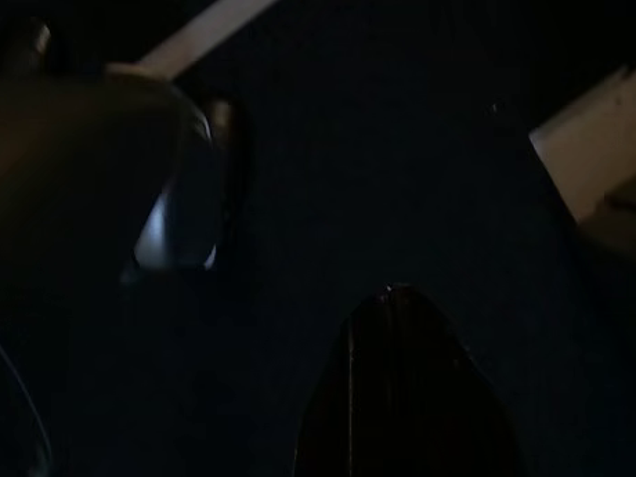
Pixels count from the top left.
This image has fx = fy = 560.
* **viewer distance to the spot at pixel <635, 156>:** 60cm
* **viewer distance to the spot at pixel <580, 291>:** 62cm
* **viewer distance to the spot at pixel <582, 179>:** 60cm
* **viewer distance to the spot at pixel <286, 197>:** 60cm
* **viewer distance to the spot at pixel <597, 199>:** 61cm
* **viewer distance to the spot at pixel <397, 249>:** 62cm
